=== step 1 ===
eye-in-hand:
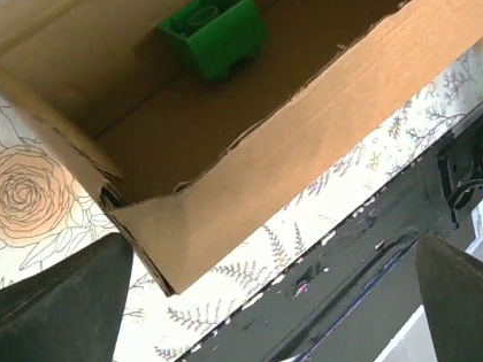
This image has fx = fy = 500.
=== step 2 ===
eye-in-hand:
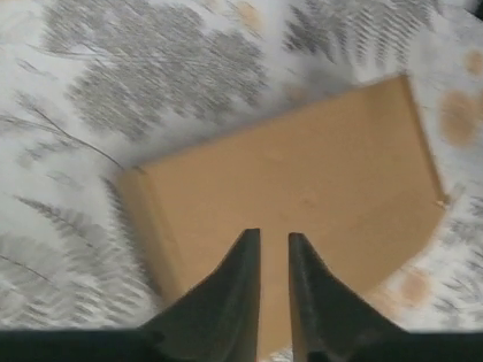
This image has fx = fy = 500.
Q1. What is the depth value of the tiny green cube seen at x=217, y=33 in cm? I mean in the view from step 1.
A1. 20.4cm

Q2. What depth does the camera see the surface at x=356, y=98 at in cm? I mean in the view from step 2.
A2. 28.5cm

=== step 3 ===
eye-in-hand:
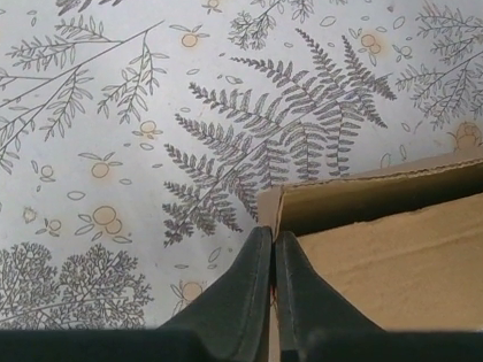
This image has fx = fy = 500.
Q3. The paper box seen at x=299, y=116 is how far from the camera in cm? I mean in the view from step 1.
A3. 13.5cm

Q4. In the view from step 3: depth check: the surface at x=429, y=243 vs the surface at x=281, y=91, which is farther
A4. the surface at x=281, y=91

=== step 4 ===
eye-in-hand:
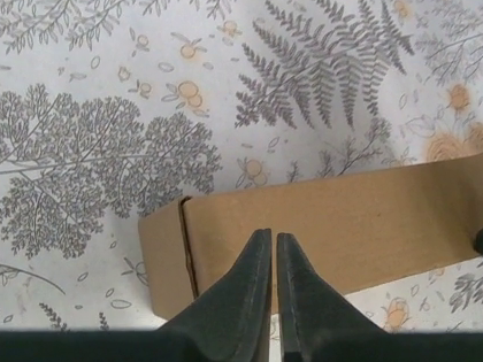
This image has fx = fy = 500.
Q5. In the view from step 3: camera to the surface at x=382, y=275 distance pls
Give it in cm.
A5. 16.9cm

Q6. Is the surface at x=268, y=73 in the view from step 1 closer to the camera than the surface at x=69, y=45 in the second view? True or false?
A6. true

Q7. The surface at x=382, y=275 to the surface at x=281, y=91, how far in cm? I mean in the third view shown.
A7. 14.4cm

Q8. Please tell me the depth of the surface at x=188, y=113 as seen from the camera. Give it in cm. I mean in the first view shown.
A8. 21.8cm

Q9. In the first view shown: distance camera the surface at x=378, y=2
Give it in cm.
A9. 23.0cm

